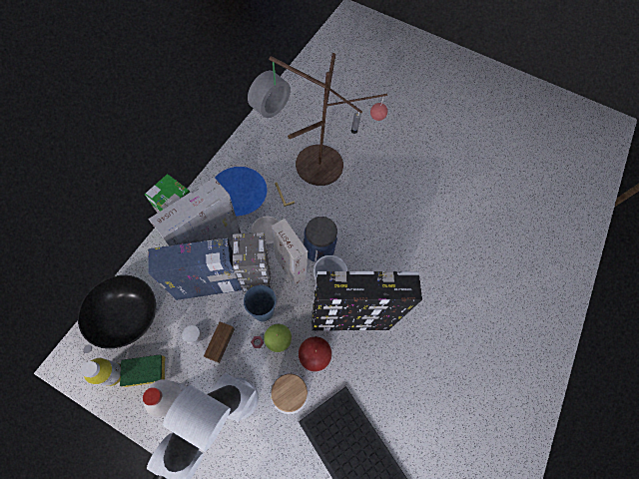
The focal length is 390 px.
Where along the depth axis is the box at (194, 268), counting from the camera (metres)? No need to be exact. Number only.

0.80

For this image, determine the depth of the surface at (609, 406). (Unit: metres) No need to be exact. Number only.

1.54

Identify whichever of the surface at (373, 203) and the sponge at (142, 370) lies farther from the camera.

surface at (373, 203)

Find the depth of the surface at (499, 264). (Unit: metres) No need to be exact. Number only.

1.05

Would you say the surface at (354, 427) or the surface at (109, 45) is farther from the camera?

surface at (109, 45)

